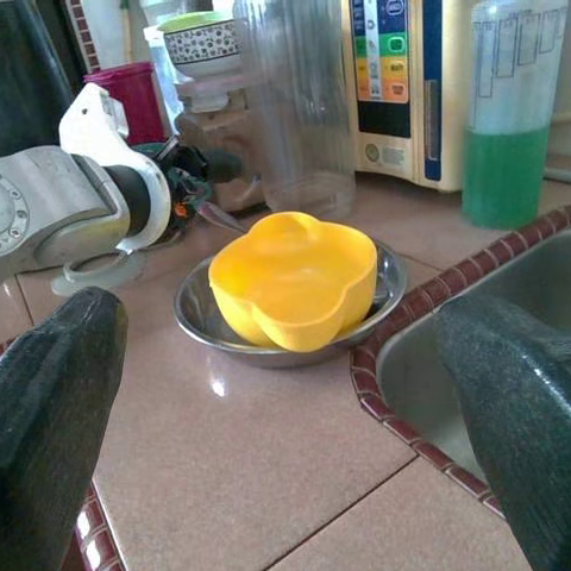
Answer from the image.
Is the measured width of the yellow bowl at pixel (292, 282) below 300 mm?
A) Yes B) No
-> A
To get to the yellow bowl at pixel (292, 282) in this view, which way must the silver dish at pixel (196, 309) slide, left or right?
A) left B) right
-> B
